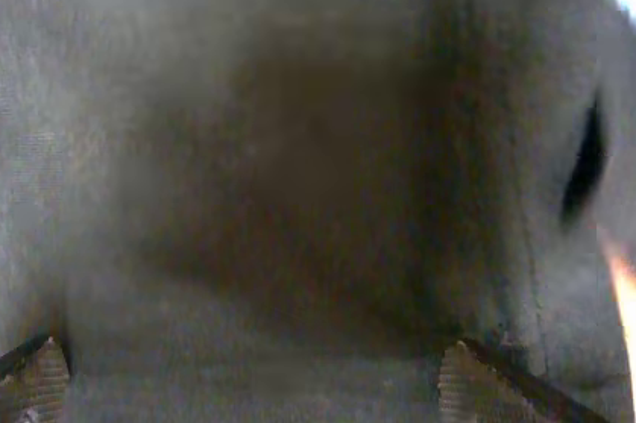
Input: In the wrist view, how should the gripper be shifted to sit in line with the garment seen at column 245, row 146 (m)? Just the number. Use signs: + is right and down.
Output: (-0.001, -0.041)
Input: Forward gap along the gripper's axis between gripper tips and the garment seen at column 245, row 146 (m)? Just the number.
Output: 0.011
